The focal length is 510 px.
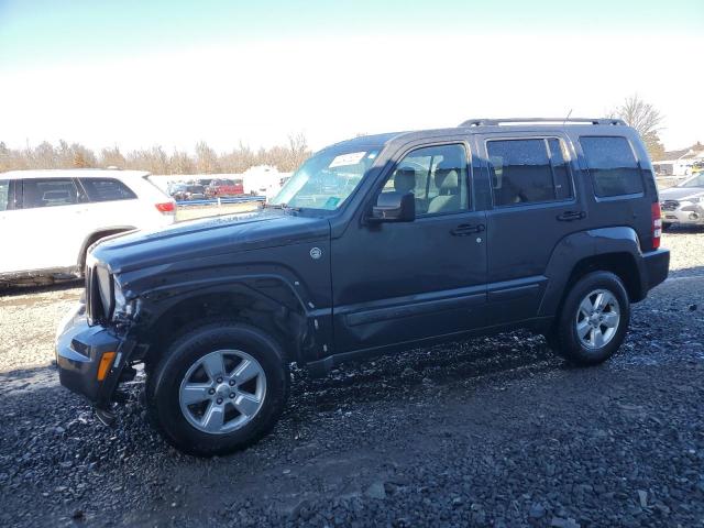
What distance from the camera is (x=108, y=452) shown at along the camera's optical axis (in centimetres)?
324

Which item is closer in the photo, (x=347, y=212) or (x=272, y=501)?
(x=272, y=501)

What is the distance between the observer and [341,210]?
3.48 m

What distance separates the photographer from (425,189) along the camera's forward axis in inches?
148

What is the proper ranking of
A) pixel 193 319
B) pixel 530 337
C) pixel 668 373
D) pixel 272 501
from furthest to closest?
pixel 530 337
pixel 668 373
pixel 193 319
pixel 272 501

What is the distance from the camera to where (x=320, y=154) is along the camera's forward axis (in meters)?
4.59

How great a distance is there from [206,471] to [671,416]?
9.95 ft

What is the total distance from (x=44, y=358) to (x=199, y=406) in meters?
2.90

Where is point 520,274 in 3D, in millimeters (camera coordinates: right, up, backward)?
(1340, -83, -4020)

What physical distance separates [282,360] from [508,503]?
1540 mm

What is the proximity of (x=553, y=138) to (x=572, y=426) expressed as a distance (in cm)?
231

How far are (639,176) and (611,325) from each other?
4.46 feet

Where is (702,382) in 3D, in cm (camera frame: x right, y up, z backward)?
(270, -91, -390)

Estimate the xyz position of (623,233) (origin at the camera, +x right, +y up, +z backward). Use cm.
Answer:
(233, 26, -435)

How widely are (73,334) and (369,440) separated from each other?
6.59 feet

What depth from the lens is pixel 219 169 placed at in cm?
7238

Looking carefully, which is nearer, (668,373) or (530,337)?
(668,373)

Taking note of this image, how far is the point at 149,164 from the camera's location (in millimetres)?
67438

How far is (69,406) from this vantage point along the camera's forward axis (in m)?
3.88

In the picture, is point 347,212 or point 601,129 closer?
point 347,212

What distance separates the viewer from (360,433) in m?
3.36

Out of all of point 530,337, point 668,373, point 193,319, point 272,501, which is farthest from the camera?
point 530,337

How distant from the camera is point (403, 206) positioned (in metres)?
3.33
